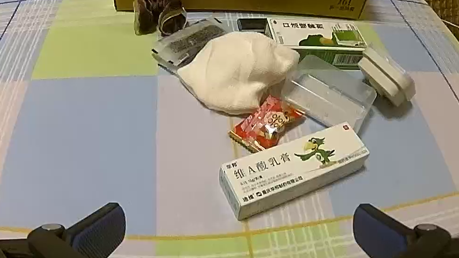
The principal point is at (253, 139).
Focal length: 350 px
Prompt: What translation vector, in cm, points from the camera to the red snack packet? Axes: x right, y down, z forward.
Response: [2.5, 0.2, 31.7]

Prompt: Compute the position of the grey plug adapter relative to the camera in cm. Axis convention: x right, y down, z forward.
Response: [14.6, -4.3, 33.0]

